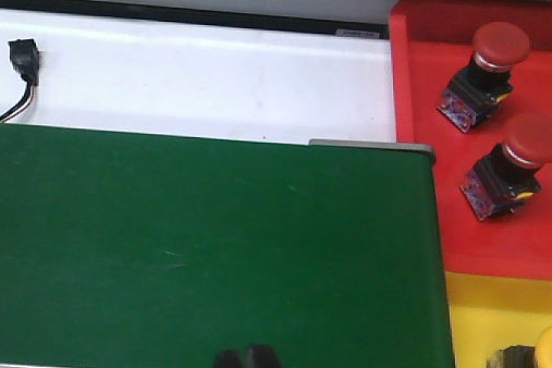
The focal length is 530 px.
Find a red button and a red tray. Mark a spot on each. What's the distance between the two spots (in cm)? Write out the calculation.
Red button: pixel (501, 44), depth ~ 36.4 cm
Red tray: pixel (544, 241), depth ~ 38.1 cm
Difference in the image plane ~ 13.8 cm
Depth difference = 38.1 - 36.4 = 1.7 cm
Distance = sqrt(difference in the image plane**2 + depth difference**2) = sqrt(13.8**2 + 1.7**2) = 13.9 cm
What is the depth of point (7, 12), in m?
0.476
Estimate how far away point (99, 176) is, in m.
0.319
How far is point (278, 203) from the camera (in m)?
0.315
